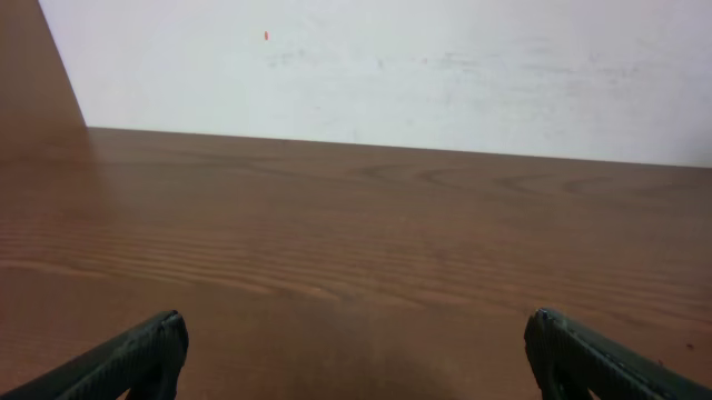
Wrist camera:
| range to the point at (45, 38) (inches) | 21.5 |
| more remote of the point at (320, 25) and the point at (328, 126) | point at (328, 126) |
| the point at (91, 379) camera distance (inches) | 2.4 |
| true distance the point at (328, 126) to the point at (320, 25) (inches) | 5.9 |
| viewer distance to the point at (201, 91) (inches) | 22.7 |
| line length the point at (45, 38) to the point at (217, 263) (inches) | 19.7 |
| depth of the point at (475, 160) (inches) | 22.6 |
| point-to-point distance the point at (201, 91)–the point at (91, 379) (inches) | 23.3 |
